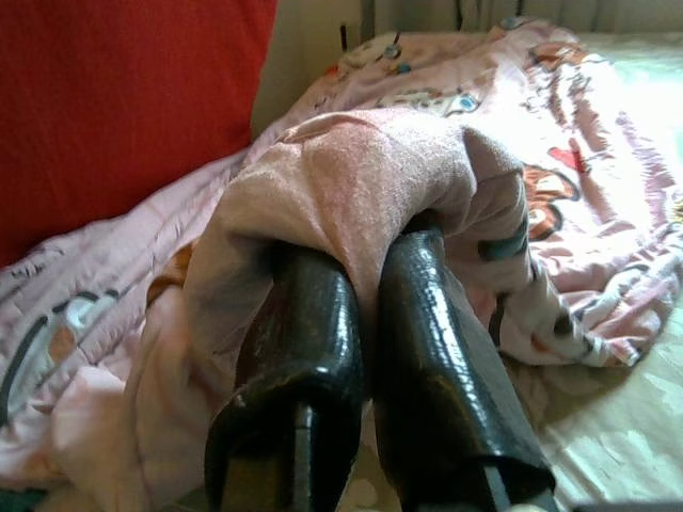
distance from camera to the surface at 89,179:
0.552 m
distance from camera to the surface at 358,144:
0.079 m
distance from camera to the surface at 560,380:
0.420 m
